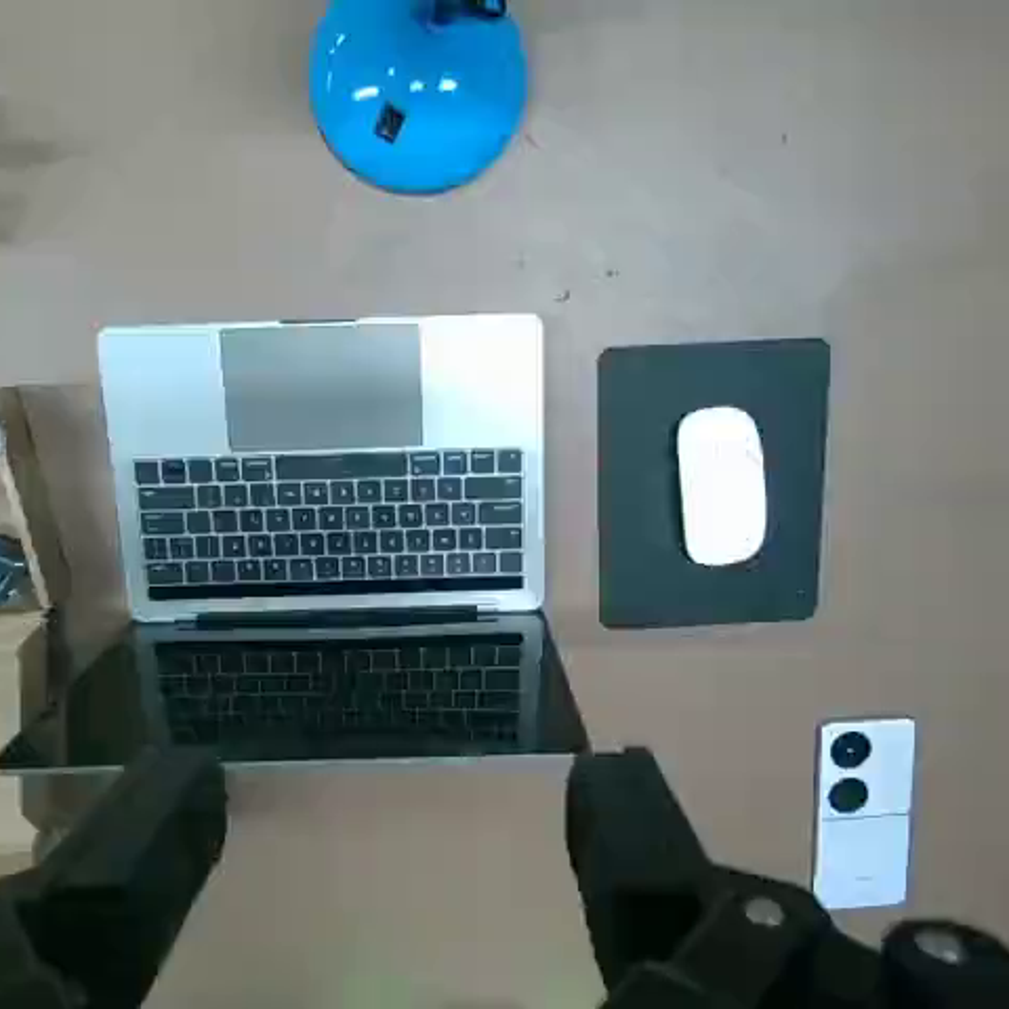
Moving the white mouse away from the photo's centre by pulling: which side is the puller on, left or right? Right
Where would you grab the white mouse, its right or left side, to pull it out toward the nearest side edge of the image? Right
